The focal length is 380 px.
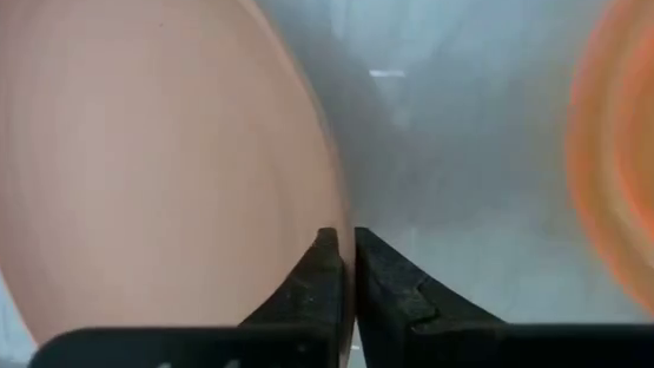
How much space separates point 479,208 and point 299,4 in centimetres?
9.9

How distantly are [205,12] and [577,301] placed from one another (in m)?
0.17

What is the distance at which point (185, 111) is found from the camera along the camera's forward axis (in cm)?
14.3

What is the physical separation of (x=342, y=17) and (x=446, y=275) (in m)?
0.10

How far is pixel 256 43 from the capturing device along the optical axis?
4.93 inches

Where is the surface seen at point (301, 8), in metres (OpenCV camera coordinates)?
(-0.010, -0.064, 0.139)

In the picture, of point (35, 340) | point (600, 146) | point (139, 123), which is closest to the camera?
point (600, 146)

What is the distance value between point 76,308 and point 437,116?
0.18 m

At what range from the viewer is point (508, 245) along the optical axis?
14.0cm

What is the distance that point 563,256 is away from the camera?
136 millimetres

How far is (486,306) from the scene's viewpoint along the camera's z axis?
0.15m

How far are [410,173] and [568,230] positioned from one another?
0.06 meters

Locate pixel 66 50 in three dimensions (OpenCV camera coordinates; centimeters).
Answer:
(-10.5, -5.4, 14.8)

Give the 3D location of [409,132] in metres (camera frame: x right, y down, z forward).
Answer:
(0.030, -0.019, 0.140)

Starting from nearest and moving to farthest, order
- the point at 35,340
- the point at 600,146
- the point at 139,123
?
the point at 600,146 < the point at 139,123 < the point at 35,340

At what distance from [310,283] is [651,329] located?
48 millimetres

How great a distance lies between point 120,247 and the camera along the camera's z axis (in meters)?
0.17

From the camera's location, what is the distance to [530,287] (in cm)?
14.2

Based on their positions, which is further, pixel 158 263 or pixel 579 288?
pixel 158 263

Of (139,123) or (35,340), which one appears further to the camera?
(35,340)

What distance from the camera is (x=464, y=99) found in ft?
0.44

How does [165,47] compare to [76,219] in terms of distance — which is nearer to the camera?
[165,47]

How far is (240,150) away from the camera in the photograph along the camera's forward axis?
0.455 ft
